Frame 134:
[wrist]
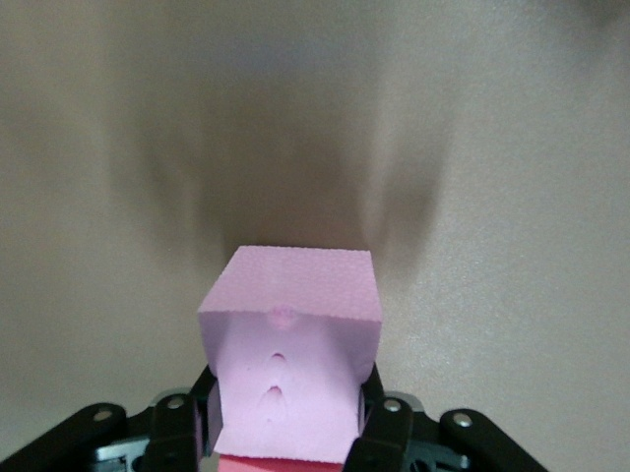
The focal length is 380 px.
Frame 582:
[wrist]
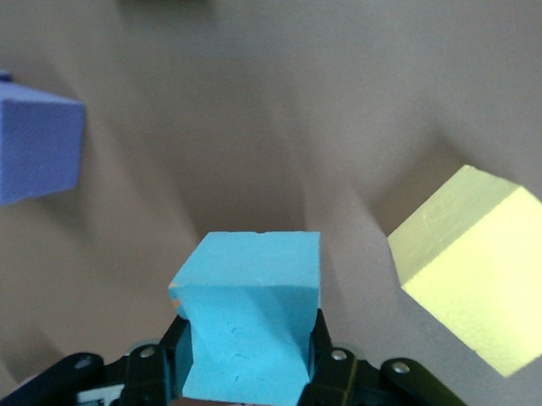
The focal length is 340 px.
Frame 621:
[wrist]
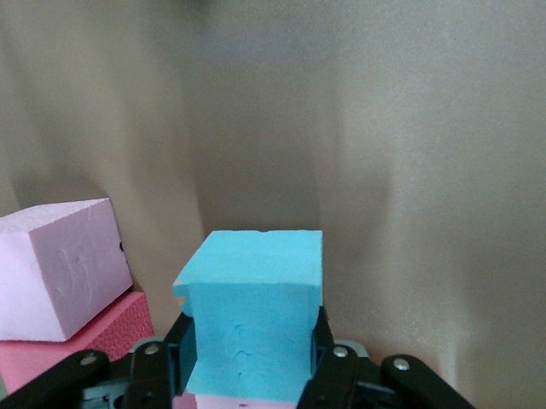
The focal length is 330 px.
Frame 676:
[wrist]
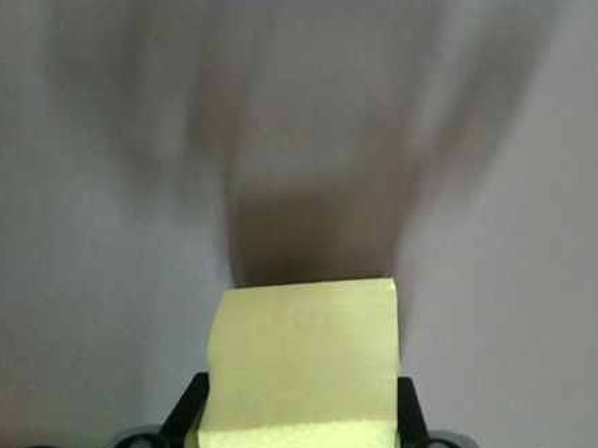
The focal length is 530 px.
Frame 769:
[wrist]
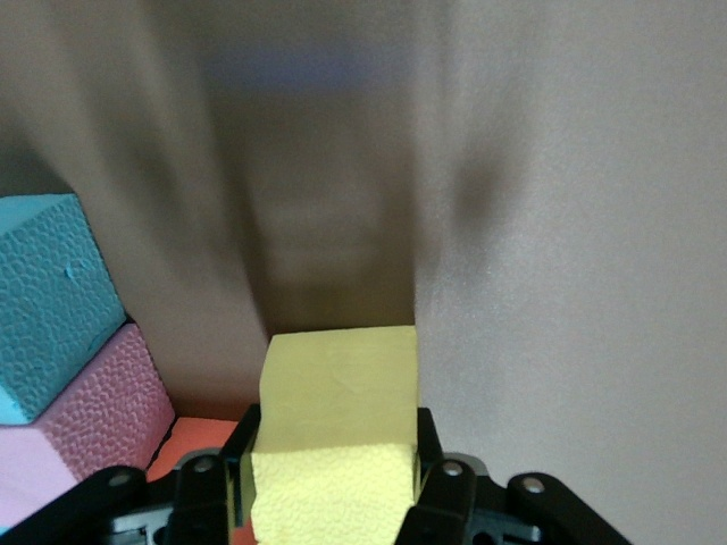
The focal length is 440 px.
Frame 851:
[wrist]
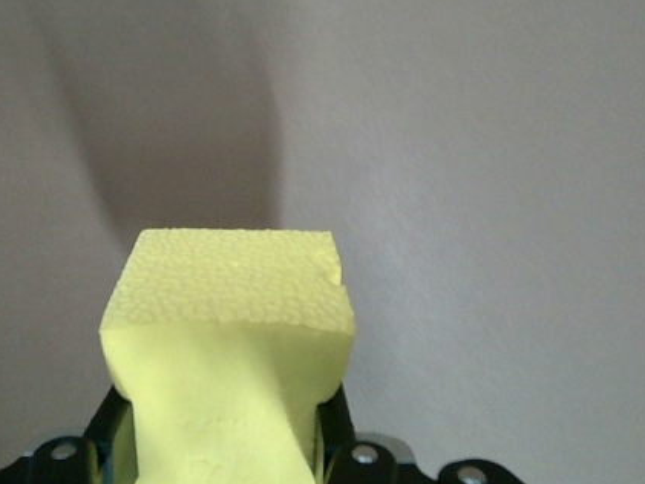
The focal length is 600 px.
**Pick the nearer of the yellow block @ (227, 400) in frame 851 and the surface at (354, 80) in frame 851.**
Of the yellow block @ (227, 400) in frame 851 and the surface at (354, 80) in frame 851, the shallower in depth is the yellow block @ (227, 400) in frame 851.

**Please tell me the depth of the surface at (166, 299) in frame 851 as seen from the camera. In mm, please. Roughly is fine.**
The surface at (166, 299) in frame 851 sits 139 millimeters from the camera.

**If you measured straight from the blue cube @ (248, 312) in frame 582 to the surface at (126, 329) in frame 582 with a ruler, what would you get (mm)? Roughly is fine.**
The 3D distance between the blue cube @ (248, 312) in frame 582 and the surface at (126, 329) in frame 582 comes to 176 millimeters.

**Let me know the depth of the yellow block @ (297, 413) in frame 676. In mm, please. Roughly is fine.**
The yellow block @ (297, 413) in frame 676 lies at roughly 134 millimeters from the camera.

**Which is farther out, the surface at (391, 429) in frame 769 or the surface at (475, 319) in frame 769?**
Of the surface at (391, 429) in frame 769 and the surface at (475, 319) in frame 769, the more remote from the camera is the surface at (475, 319) in frame 769.

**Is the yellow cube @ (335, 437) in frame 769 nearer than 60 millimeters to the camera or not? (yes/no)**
no

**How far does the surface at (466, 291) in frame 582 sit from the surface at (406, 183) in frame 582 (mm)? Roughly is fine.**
The estimated distance from the surface at (466, 291) in frame 582 to the surface at (406, 183) in frame 582 is 74 millimeters.

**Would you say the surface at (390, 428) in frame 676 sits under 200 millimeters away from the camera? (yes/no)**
yes

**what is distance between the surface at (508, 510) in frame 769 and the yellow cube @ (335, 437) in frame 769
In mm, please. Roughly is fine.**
The surface at (508, 510) in frame 769 and the yellow cube @ (335, 437) in frame 769 are 50 millimeters apart.

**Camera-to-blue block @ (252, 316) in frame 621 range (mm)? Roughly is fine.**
The range from the camera to the blue block @ (252, 316) in frame 621 is 132 millimeters.

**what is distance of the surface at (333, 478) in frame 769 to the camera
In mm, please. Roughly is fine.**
Relative to the camera, the surface at (333, 478) in frame 769 sits at a depth of 129 millimeters.

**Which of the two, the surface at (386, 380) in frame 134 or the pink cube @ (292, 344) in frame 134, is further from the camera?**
Out of the surface at (386, 380) in frame 134 and the pink cube @ (292, 344) in frame 134, the one further from the camera is the surface at (386, 380) in frame 134.

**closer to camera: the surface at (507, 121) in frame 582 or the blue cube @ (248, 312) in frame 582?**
The surface at (507, 121) in frame 582 and the blue cube @ (248, 312) in frame 582 differ in depth, and the closer of them is the blue cube @ (248, 312) in frame 582.

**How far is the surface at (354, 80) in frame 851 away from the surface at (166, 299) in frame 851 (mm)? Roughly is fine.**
From the surface at (354, 80) in frame 851 to the surface at (166, 299) in frame 851 it is 121 millimeters.

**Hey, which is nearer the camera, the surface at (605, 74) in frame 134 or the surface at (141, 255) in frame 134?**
Out of the surface at (605, 74) in frame 134 and the surface at (141, 255) in frame 134, closest to the camera is the surface at (605, 74) in frame 134.

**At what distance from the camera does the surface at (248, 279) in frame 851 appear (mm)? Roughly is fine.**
The distance between the lens and the surface at (248, 279) in frame 851 is 151 millimeters.

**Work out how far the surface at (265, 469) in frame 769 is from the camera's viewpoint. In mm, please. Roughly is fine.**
The z-distance from the camera to the surface at (265, 469) in frame 769 is 129 millimeters.

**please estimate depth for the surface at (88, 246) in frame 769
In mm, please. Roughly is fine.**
From where the picture was taken, the surface at (88, 246) in frame 769 is about 170 millimeters away.

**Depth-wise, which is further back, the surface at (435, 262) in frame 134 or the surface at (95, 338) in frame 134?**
Comparing the surface at (435, 262) in frame 134 with the surface at (95, 338) in frame 134, the object at greater depth is the surface at (95, 338) in frame 134.

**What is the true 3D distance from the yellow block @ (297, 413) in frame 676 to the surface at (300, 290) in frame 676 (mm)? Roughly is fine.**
The direct distance between the yellow block @ (297, 413) in frame 676 and the surface at (300, 290) in frame 676 works out to 49 millimeters.

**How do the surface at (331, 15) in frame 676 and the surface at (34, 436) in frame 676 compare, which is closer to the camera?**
In the comparison between the surface at (331, 15) in frame 676 and the surface at (34, 436) in frame 676, the closer to the camera is the surface at (331, 15) in frame 676.

